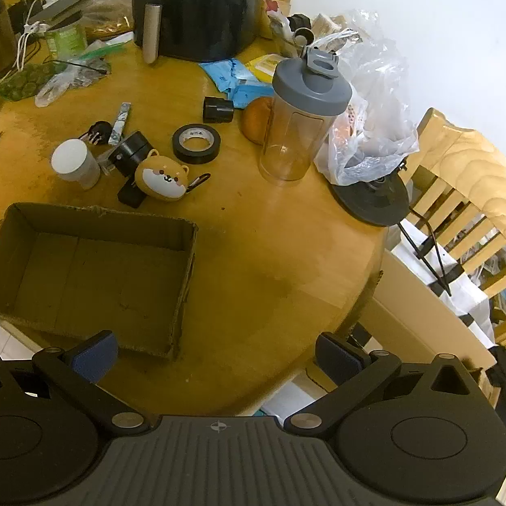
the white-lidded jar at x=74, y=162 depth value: 34 cm
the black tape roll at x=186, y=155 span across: 7 cm
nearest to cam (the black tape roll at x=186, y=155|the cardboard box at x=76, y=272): The cardboard box
